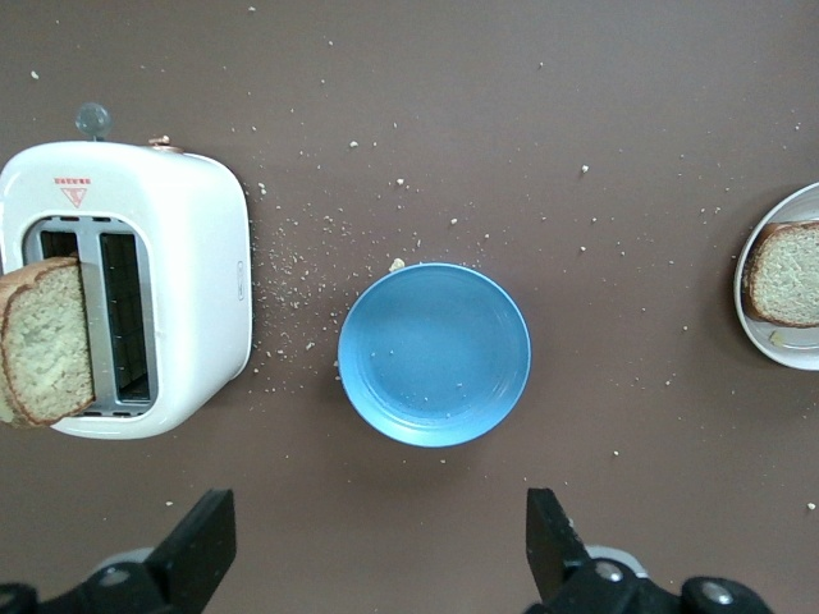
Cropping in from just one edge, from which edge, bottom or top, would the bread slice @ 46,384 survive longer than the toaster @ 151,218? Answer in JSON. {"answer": "top"}
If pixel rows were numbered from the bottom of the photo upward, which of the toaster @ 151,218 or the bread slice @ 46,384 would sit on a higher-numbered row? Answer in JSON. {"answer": "the toaster"}
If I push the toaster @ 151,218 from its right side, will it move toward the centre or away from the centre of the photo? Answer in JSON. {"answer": "away from the centre"}
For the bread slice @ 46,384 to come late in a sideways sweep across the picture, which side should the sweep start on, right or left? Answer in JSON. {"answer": "right"}
